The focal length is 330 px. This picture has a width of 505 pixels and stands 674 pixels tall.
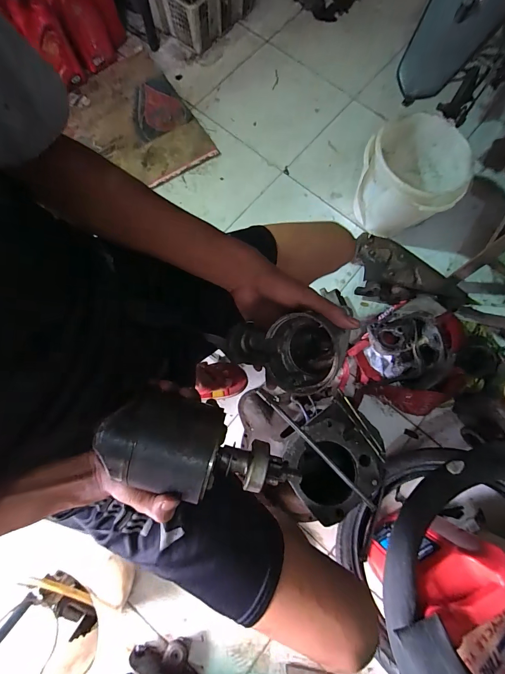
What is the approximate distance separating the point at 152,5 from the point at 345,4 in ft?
2.312

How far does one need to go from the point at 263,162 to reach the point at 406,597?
1.161 m

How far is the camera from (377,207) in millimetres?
878

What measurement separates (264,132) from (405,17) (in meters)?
0.729

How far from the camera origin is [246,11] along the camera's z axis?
1.161 meters

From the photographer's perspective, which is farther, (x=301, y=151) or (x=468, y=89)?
(x=301, y=151)

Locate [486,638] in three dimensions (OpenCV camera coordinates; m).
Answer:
(0.433, 0.557, 0.604)

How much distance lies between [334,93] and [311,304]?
1120 millimetres

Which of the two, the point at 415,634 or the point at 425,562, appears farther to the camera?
the point at 425,562

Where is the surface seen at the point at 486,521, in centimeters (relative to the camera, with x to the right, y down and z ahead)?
(58.7, 46.1, 81.7)

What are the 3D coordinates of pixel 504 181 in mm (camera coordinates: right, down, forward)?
(799, -492, 1035)

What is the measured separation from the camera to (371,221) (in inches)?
37.36

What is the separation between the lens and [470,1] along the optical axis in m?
0.502

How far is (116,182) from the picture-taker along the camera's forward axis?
1.096ft

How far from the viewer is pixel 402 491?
841mm

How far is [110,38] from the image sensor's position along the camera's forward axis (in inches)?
40.79

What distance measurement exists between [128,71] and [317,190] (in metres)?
0.778

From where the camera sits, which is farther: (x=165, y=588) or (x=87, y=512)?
(x=165, y=588)

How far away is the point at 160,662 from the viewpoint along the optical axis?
0.741 metres

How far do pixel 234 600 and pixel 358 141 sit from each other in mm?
1236

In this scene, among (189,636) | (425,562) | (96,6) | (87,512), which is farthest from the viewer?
(96,6)

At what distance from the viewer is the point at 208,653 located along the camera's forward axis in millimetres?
754

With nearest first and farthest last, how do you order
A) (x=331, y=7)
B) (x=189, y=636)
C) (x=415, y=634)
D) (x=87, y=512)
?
(x=87, y=512) < (x=415, y=634) < (x=189, y=636) < (x=331, y=7)
